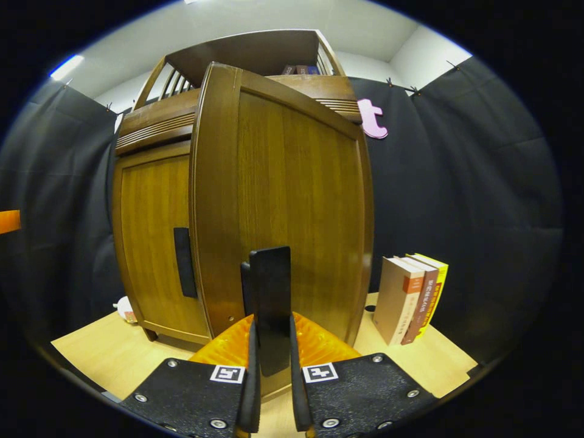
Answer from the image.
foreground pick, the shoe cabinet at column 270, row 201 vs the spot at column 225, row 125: the spot at column 225, row 125
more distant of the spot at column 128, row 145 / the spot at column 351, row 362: the spot at column 128, row 145
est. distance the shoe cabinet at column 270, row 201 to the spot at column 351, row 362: 15.4 cm
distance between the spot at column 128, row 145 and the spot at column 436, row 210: 131.4 cm
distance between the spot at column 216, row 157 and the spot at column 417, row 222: 103.1 cm
